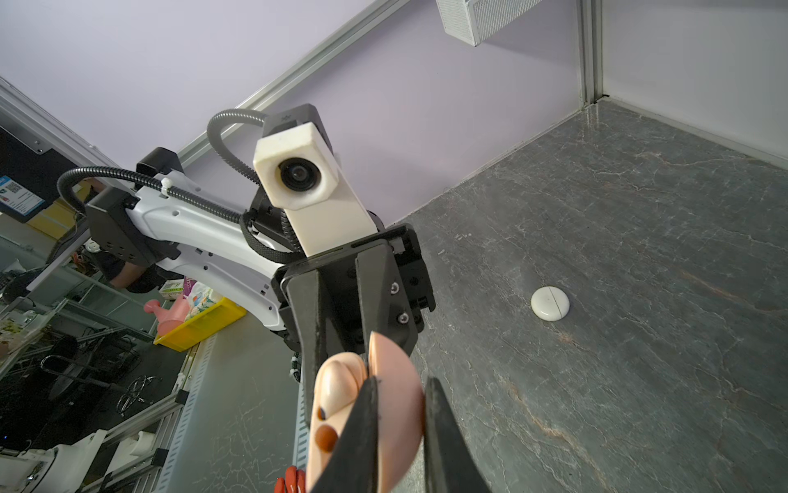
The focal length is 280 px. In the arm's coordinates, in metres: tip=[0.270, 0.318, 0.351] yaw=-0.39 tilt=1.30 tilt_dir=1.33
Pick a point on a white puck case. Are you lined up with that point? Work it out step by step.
White puck case: at (550, 303)
Going straight down, the gripper lands at: (395, 395)
Error right in the picture: about 0.086 m
Error up in the picture: about 0.191 m
Picture right, in the arm's axes = (cos(yaw), sin(yaw)) = (cos(-0.39), sin(-0.39)) = (0.925, -0.380)
Picture up, in the arm's axes = (-sin(yaw), cos(yaw)) = (0.380, 0.925)
Move = error right * picture right + error up * picture up = 0.086 * (0.925, -0.380) + 0.191 * (0.380, 0.925) = (0.152, 0.144) m
New position = tip + move = (0.270, 0.318) + (0.152, 0.144) = (0.422, 0.462) m
Distance to move = sqrt(0.152^2 + 0.144^2) = 0.209 m
Lined up (within 0.02 m)? 0.209 >= 0.02, so no
